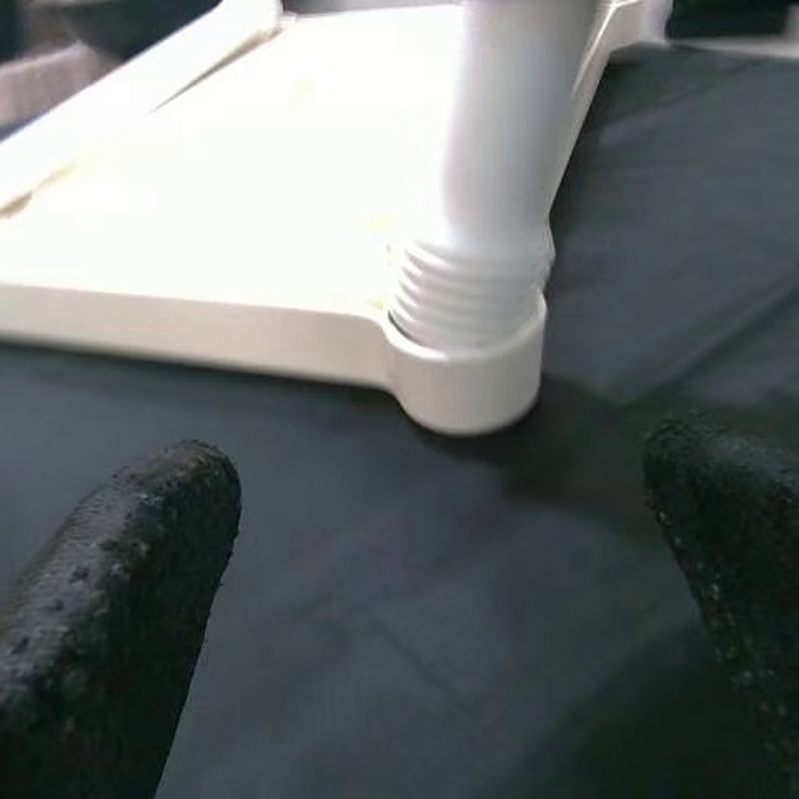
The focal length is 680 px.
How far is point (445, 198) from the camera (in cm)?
19.2
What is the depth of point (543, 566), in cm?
18.8
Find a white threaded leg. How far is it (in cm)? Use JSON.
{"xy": [475, 262], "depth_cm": 19.7}
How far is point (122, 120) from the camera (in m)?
0.461
